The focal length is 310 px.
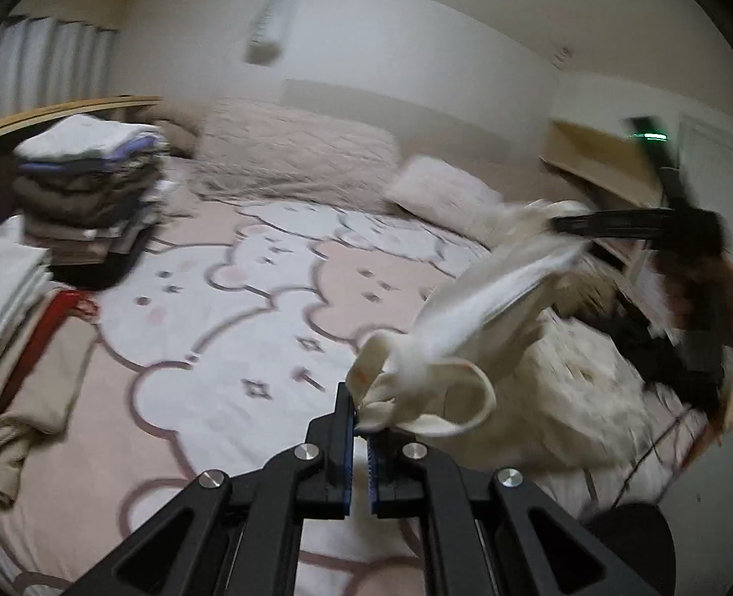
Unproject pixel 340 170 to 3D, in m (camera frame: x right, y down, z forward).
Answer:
(-0.078, -0.394, 0.886)

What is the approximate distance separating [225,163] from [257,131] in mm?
149

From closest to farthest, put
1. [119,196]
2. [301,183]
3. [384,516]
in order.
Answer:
[384,516] → [119,196] → [301,183]

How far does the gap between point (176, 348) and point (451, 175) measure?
0.916 metres

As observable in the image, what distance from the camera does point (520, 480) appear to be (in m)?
0.061

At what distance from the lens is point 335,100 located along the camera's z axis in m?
1.100

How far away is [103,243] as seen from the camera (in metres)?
0.325

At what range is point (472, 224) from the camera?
85.8 centimetres

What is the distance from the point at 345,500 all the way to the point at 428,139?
1473 millimetres

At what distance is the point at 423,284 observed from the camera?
1.912 feet

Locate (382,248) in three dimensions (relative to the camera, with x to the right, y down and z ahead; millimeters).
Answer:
(37, -113, 691)

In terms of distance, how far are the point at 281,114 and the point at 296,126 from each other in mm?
76

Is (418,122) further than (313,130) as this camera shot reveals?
Yes

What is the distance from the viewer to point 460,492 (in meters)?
0.059

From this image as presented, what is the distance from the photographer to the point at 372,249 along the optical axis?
0.675 m

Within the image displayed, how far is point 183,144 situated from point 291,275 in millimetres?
709

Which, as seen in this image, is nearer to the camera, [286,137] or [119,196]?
[119,196]

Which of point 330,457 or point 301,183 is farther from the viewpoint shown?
point 301,183

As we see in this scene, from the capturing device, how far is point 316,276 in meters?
0.531

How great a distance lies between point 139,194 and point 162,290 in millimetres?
178

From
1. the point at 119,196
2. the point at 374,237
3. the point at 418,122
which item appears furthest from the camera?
the point at 418,122

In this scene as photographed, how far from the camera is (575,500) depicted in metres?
0.230

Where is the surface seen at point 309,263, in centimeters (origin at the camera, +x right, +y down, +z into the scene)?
(-10.6, -6.5, 56.3)
